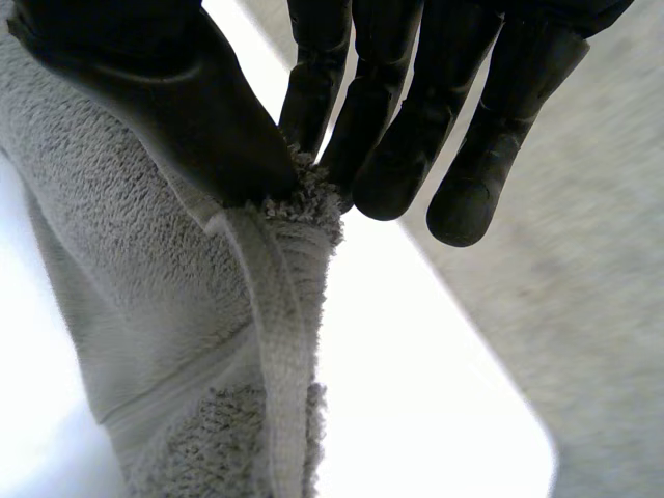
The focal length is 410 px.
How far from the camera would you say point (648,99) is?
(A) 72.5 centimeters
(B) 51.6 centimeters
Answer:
(B)
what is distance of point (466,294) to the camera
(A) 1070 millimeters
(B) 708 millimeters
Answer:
(B)
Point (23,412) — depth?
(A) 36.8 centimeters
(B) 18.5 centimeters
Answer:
(A)
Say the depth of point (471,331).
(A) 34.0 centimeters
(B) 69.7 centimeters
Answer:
(B)
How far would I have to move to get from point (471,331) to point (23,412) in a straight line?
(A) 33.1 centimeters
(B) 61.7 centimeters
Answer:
(B)
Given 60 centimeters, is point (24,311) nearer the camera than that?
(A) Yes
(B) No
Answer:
(A)
